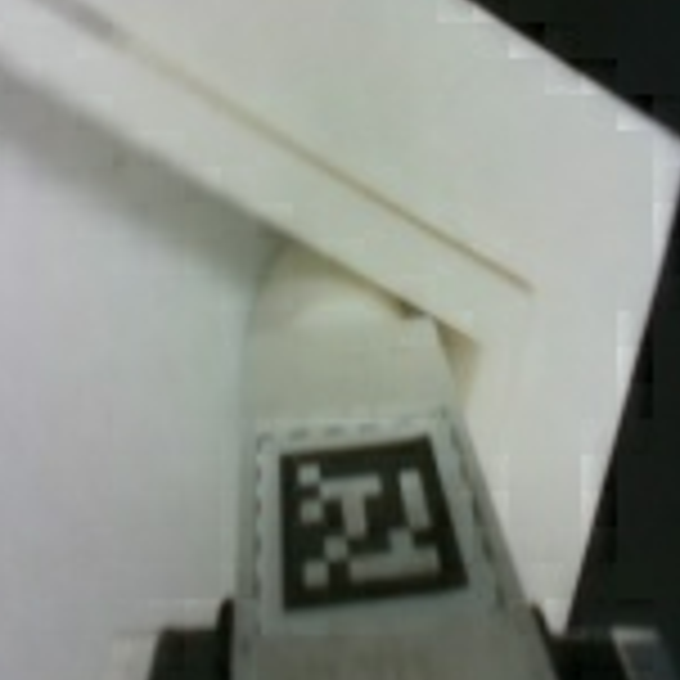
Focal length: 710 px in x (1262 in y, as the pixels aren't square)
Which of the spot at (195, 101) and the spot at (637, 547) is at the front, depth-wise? the spot at (195, 101)
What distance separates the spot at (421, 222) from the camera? 11.3 centimetres
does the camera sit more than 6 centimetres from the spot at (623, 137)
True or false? true
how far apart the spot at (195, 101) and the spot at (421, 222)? 3.7 centimetres
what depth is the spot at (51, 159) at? 13.1 centimetres
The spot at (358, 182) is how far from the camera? 11.1 centimetres
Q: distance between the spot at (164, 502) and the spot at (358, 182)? 6.2 centimetres
